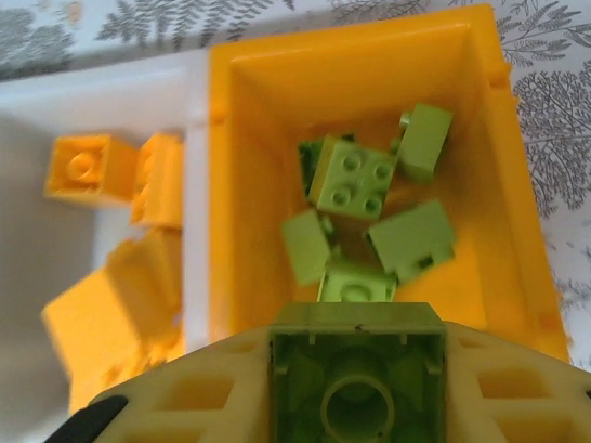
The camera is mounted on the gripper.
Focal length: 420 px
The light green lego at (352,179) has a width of 3 centimeters.
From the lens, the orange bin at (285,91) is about 20 centimeters away.
